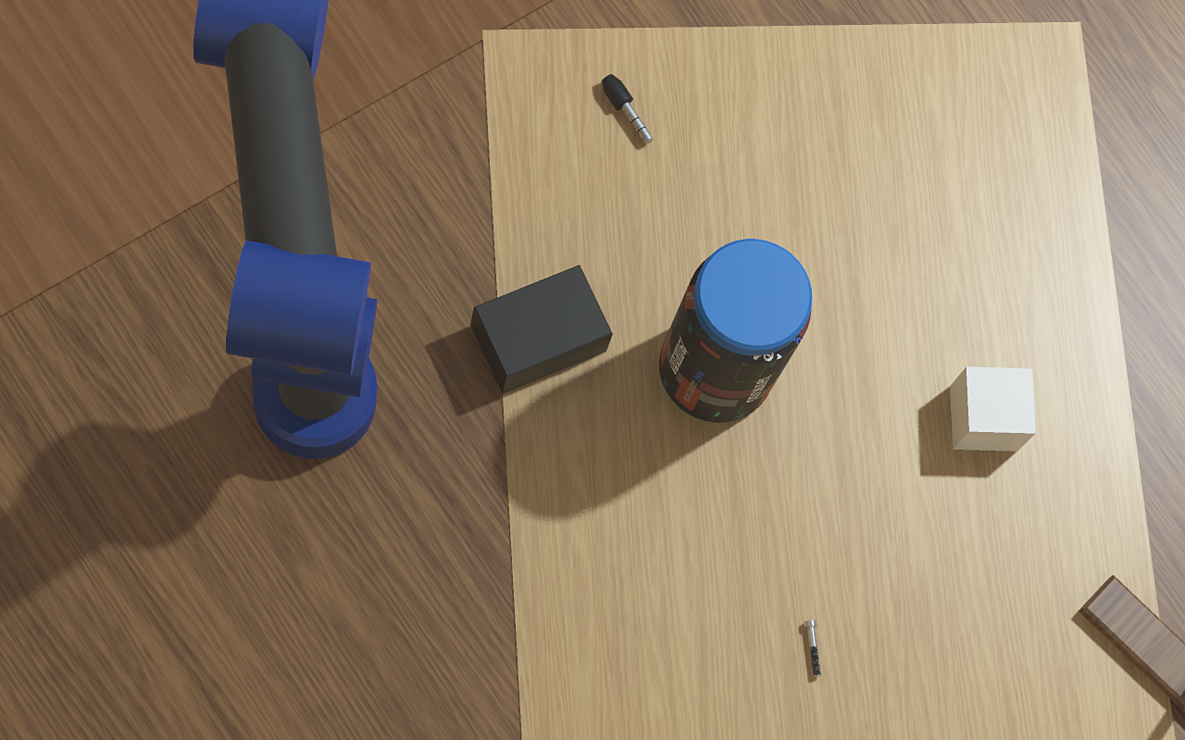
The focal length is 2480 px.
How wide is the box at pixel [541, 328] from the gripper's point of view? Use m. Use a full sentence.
The box at pixel [541, 328] is approximately 0.08m in width.
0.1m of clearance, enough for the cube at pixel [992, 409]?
Yep
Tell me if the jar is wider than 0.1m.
Nope
